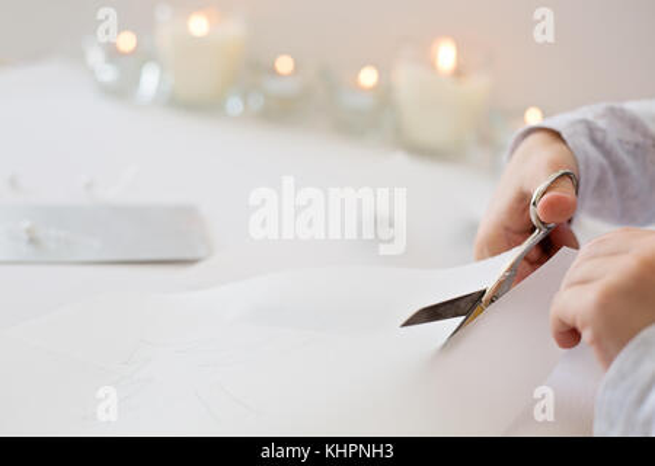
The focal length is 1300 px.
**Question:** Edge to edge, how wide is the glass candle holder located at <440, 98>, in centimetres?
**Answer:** 8.8 centimetres

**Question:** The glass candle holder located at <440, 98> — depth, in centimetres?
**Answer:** 120.1 centimetres

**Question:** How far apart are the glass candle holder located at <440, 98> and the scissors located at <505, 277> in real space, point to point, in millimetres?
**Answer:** 435 millimetres

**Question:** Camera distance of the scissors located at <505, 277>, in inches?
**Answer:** 31.2 inches

